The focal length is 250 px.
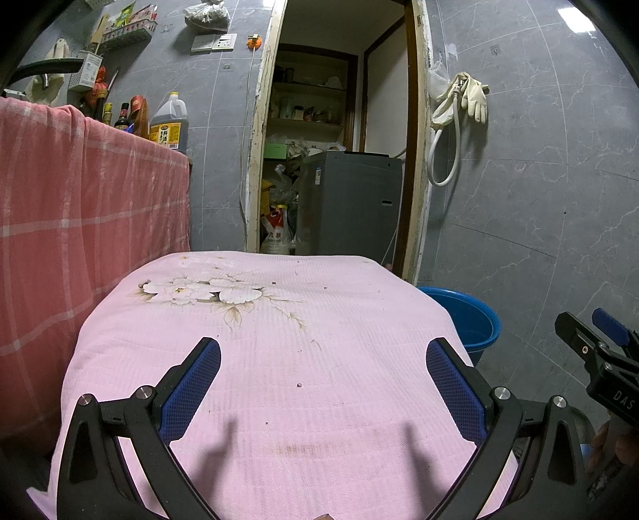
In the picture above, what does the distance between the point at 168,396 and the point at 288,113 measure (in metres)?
2.275

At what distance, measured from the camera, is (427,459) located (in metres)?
0.101

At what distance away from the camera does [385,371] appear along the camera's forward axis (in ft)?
0.588

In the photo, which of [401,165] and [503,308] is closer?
[503,308]

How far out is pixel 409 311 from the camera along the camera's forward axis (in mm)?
278

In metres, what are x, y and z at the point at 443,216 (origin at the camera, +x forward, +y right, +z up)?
(1.019, 0.570, 0.247)

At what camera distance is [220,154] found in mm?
734

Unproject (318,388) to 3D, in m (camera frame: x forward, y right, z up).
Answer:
(0.155, -0.002, -0.082)

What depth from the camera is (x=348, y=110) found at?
186.6 centimetres

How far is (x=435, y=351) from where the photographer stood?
98 millimetres

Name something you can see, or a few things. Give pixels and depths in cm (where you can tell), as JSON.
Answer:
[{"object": "pink flowered cloth", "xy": [280, 360], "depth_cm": 17.8}, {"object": "pink checked cloth", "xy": [80, 220]}, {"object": "oil jug", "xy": [170, 122], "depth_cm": 57.3}, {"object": "grey washing machine", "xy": [352, 200], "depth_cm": 129.1}, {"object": "hose", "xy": [457, 128], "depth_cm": 75.9}]

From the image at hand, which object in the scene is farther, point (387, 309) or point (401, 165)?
point (401, 165)

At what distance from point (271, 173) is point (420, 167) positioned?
3.815 ft

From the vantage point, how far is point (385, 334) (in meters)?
0.230

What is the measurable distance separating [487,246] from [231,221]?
3.162 feet

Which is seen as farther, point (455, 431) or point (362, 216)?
point (362, 216)

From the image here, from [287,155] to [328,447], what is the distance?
203.3cm

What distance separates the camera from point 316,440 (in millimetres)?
116
